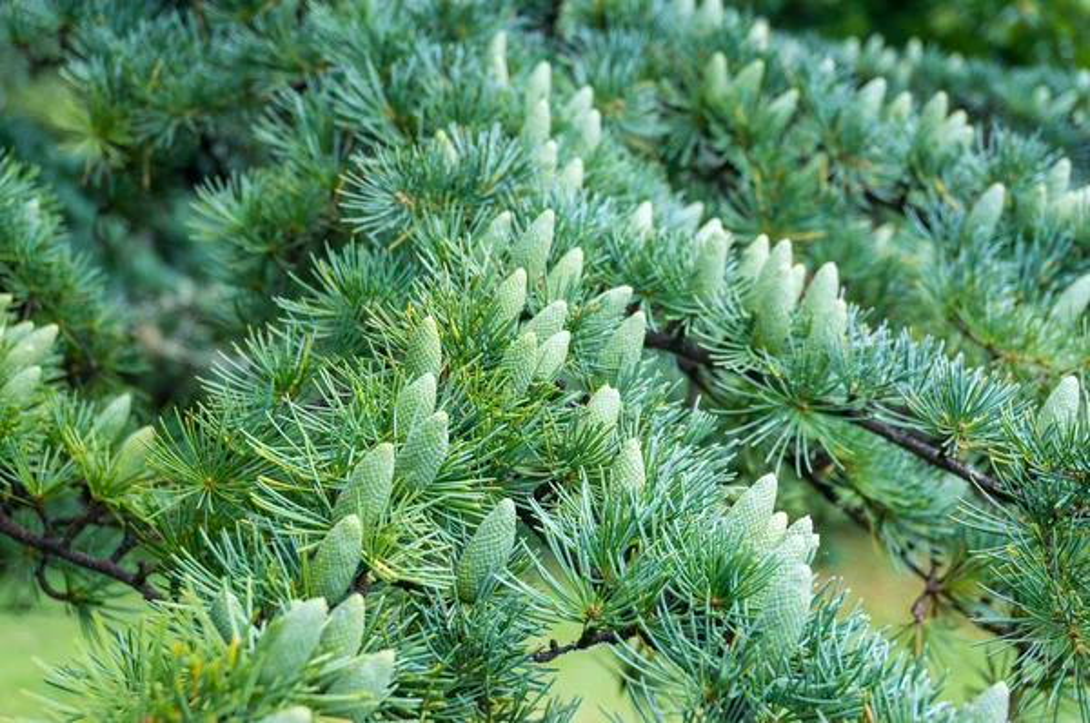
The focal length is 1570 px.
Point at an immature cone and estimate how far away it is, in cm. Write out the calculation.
Location: (485, 551)
Edges: (462, 600), (513, 502)
Apparent span = sqrt((513 - 462)^2 + (600 - 502)^2) = 110 px
Physical span ≈ 5.3 cm
Depth = focal length * physical span / apparent span = 1570 * 5.3 / 110 = 75.6 cm
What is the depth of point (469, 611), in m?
0.754
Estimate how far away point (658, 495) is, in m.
0.786
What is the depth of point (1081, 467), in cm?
84.6
